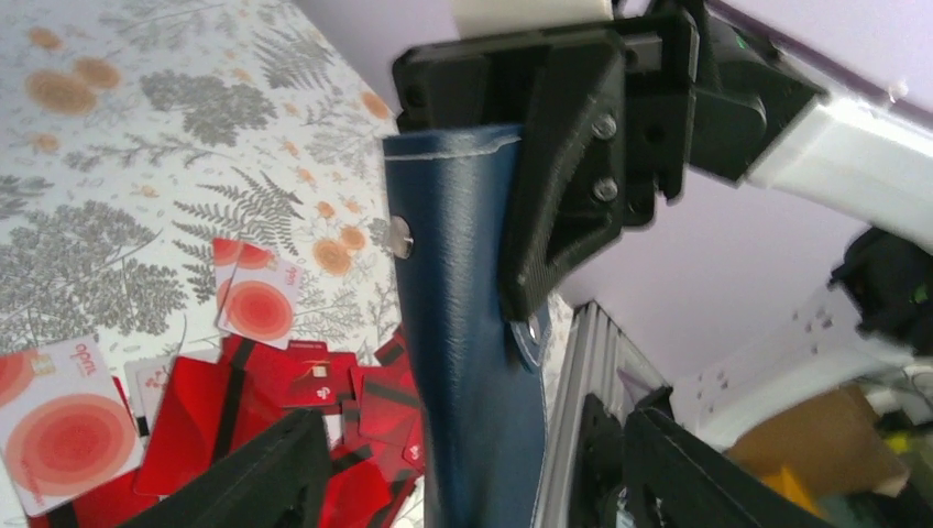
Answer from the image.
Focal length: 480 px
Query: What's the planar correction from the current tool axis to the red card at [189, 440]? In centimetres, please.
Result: left by 17.8 centimetres, down by 15.4 centimetres
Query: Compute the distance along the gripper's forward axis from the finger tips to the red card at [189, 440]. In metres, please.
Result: 0.147 metres
